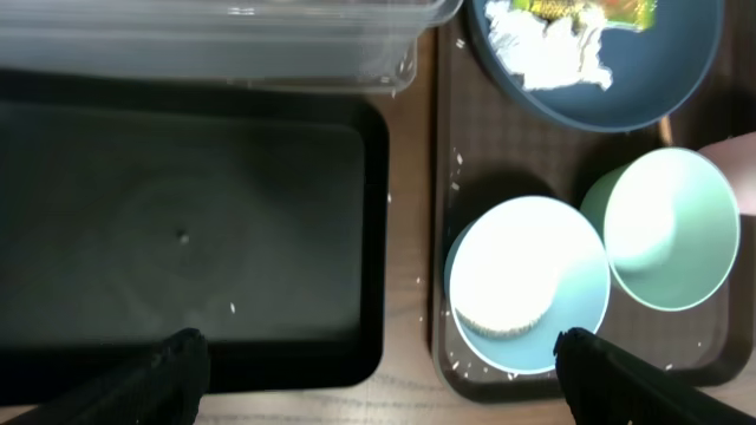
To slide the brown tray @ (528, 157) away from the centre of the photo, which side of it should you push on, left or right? Left
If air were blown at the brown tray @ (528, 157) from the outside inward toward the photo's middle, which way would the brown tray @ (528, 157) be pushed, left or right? Left
